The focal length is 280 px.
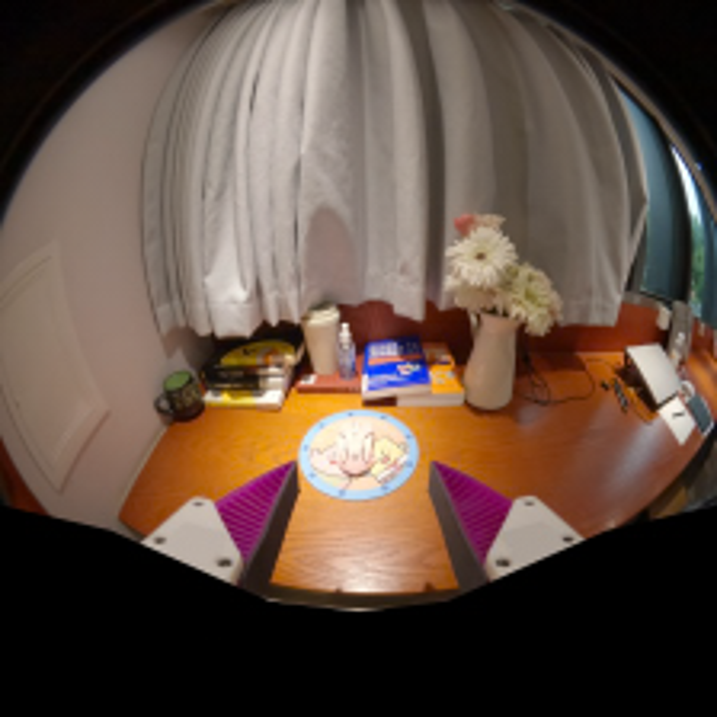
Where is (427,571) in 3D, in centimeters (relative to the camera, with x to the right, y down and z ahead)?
(9.4, 29.4, 29.1)

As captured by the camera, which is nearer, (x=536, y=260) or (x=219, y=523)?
(x=219, y=523)

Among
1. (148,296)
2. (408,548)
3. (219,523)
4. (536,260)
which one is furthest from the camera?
(536,260)

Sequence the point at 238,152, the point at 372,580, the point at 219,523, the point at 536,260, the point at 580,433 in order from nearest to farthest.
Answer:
the point at 219,523
the point at 372,580
the point at 238,152
the point at 580,433
the point at 536,260

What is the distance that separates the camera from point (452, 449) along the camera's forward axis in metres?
0.481

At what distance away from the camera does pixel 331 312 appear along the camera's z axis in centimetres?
60.2

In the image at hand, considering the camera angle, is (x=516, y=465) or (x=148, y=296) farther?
(x=148, y=296)

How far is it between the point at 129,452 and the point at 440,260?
2.601 ft

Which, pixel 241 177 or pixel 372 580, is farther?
pixel 241 177

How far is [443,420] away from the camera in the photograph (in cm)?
54.9

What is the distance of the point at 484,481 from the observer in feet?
1.347

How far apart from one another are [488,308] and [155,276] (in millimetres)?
708

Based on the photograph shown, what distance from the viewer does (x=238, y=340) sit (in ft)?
2.485

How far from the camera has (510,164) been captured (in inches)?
18.45

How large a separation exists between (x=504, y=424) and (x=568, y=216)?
0.484 meters

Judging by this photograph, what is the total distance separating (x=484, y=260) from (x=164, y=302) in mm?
672

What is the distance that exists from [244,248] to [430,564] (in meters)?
0.595

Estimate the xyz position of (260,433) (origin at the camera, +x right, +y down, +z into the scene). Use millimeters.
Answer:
(-204, 158, 545)

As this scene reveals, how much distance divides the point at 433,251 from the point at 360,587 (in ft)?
2.034

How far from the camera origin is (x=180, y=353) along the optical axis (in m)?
0.630

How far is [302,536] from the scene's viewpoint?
353 mm

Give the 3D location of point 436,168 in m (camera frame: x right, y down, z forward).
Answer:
(0.161, -0.393, 0.465)

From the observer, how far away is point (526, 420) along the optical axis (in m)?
0.516
